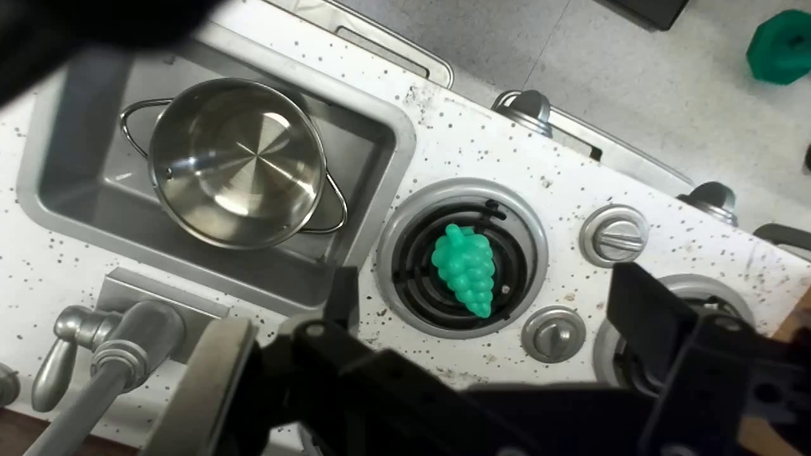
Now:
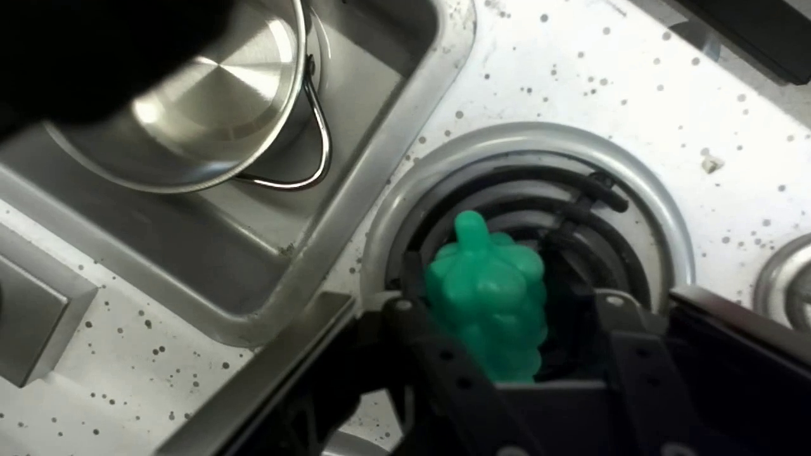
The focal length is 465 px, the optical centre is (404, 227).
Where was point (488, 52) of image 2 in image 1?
[424, 147]
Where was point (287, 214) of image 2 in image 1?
[318, 238]
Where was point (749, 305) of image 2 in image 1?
[577, 248]
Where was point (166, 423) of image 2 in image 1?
hidden
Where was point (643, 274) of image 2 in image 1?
[520, 247]
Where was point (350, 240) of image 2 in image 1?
[367, 255]
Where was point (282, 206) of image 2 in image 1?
[316, 236]
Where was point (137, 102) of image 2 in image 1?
[212, 190]
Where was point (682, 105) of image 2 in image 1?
[527, 157]
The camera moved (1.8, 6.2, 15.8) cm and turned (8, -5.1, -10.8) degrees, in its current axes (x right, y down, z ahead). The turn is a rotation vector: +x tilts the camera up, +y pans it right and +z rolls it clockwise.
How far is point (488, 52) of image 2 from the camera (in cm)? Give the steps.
Same point in image 1: (424, 147)
Lens distortion: small
Corrected for the turn = (424, 147) rotated by (-8, 5.1, 10.8) degrees = (474, 221)
Parallax in y = 221 - 52 = 169 px
Pixels from centre = 221 - 227 = -6 px
Depth = (focal length · move down - pixels from centre · move ahead) / parallax = (465 · 6.2 - (-6) · 15.8) / 169 = (2883 - (-94.8)) / 169 = 2977.8 / 169 = 17.6 cm
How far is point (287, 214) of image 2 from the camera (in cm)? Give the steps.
Same point in image 1: (318, 238)
Lens distortion: small
Corrected for the turn = (318, 238) rotated by (-8, 5.1, 10.8) degrees = (353, 290)
Parallax in y = 290 - 214 = 76 px
Pixels from centre = 290 - 227 = 63 px
Depth = (focal length · move down - pixels from centre · move ahead) / parallax = (465 · 6.2 - 63 · 15.8) / 76 = (2883 - 995.4) / 76 = 1887.6 / 76 = 24.8 cm
